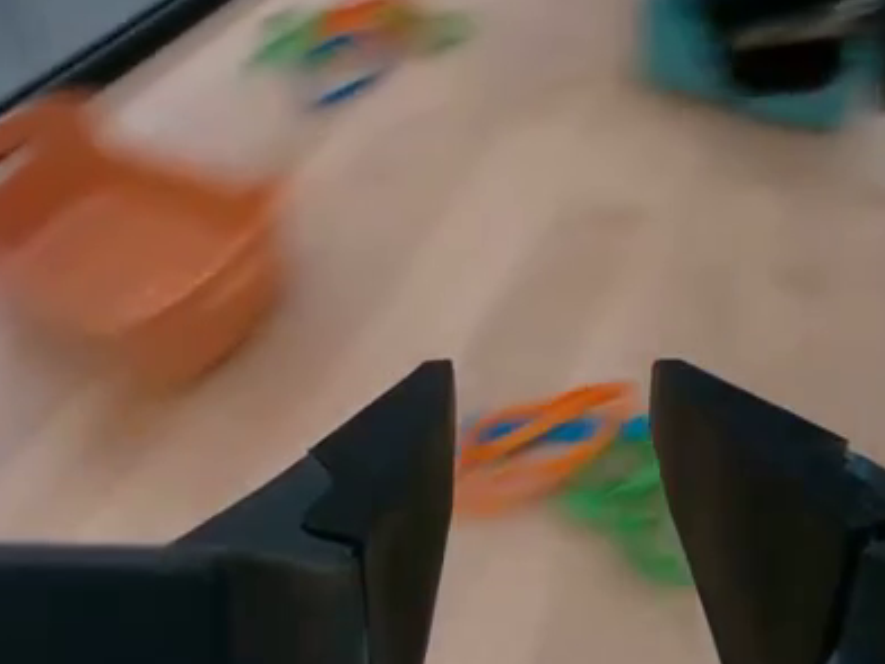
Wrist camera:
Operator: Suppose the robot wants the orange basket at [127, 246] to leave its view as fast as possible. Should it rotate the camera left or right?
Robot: Right
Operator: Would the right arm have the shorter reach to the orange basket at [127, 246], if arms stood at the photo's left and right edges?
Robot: No
